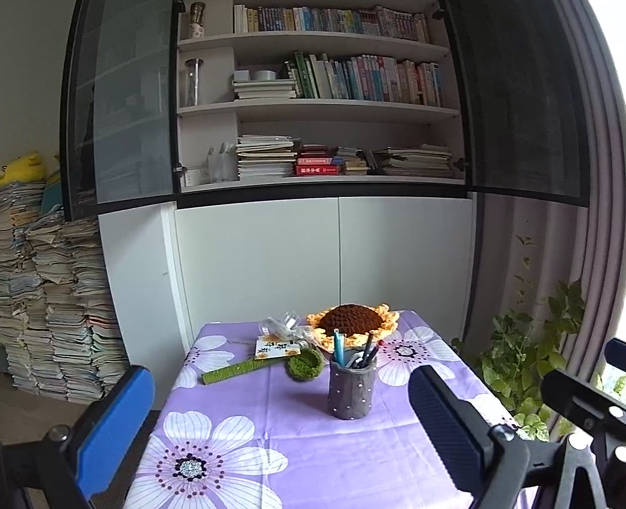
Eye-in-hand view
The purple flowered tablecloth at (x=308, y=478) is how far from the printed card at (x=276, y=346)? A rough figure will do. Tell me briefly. Somewhere around 31 cm.
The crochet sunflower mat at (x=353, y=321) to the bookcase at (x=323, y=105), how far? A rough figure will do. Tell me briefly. 73 cm
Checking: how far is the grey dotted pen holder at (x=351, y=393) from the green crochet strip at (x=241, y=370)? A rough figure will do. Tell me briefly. They're about 24 cm apart.
